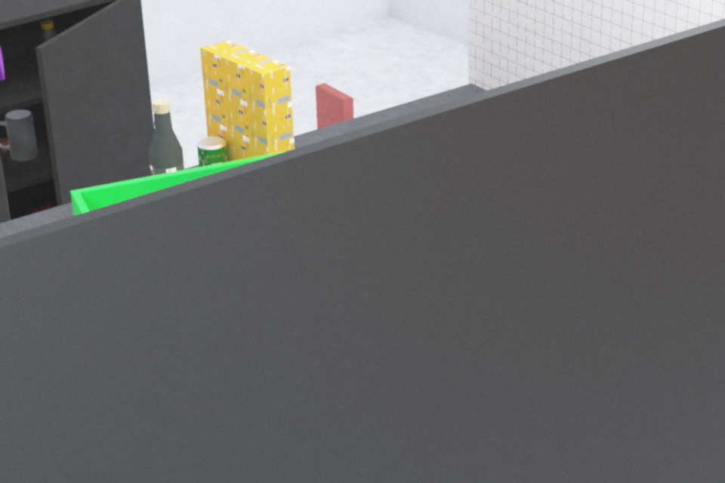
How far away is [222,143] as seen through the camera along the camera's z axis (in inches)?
102.58

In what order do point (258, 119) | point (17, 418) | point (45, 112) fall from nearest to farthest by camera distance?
point (17, 418) → point (258, 119) → point (45, 112)

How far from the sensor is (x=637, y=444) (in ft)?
7.29

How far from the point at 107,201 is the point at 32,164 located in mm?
1251

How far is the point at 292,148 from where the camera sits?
2.58m

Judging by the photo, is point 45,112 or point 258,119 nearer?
point 258,119

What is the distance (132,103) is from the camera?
11.577 feet

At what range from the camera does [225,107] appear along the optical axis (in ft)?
8.54

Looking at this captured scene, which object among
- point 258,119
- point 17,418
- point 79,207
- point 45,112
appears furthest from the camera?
point 45,112

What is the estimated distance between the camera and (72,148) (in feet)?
10.87

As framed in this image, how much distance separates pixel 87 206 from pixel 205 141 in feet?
1.04

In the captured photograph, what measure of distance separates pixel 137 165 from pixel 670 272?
1.82 meters

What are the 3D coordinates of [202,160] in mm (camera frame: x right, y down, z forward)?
(-289, -146, 2610)

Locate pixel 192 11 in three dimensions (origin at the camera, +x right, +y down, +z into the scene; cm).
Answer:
(-66.4, -89.7, 565.5)

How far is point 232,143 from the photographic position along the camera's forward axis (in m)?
2.63

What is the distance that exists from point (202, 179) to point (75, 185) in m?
1.84

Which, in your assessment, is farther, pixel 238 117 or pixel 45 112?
pixel 45 112

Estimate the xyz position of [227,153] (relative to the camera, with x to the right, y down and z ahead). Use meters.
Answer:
(-0.246, -0.161, 2.650)

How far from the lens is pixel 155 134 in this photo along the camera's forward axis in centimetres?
255.0

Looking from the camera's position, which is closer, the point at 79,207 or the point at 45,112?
the point at 79,207

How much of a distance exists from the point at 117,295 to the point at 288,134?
3.433ft

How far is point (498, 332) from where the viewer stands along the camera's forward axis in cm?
193.6

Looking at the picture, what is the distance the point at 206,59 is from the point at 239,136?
0.15 m
